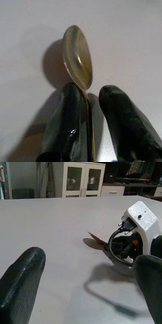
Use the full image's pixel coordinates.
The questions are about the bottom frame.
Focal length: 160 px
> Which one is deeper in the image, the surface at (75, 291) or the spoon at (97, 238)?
The spoon at (97, 238)
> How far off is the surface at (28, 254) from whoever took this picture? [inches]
3.2 in
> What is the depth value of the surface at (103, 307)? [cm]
20.2 cm
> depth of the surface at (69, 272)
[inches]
10.0 in
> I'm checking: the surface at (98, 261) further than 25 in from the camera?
No
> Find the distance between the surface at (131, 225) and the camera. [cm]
25.6 cm
